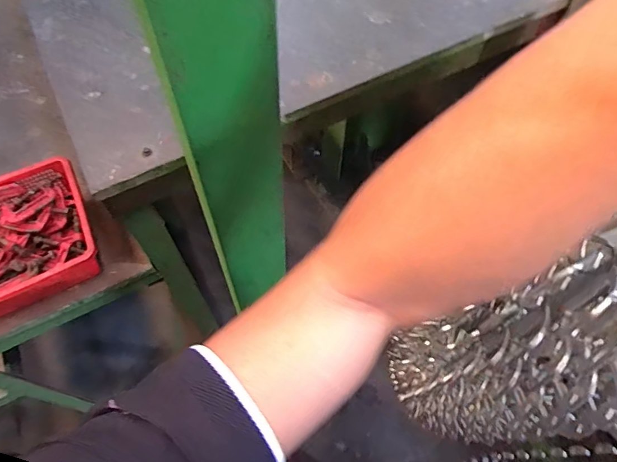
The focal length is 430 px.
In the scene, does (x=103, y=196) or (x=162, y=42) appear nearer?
(x=162, y=42)

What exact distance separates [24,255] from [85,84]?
305 millimetres

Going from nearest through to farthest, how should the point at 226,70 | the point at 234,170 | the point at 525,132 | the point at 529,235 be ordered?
the point at 525,132 < the point at 529,235 < the point at 226,70 < the point at 234,170

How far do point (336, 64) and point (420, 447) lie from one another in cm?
119.9

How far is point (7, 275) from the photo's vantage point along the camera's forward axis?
2.193 feet

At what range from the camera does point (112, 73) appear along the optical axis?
679mm

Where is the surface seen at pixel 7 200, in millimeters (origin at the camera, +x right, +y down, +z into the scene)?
(-549, -56, 749)

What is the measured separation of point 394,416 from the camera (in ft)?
4.65

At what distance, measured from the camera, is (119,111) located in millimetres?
620

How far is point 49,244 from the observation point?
0.73 metres

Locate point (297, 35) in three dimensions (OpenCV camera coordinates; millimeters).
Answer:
(-17, -298, 660)

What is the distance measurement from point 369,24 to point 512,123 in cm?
63.4

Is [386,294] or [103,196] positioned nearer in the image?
[386,294]

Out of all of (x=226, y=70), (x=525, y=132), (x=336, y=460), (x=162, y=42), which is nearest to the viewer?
(x=525, y=132)

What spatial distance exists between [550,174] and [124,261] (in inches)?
28.72

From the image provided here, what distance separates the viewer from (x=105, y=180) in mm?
555

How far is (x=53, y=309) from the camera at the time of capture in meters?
0.73

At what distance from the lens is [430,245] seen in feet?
0.61

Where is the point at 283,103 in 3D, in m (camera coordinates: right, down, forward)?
(-0.037, -0.182, 0.619)

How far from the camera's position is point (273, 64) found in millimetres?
307

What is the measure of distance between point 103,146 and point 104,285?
277mm

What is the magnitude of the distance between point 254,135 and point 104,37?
1.690ft

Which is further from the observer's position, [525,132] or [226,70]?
[226,70]
